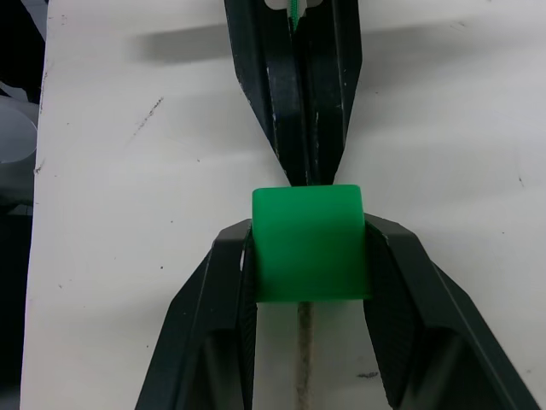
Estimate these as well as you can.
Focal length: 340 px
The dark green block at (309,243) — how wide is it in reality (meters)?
0.026 m.
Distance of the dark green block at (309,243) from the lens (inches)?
3.1 in.
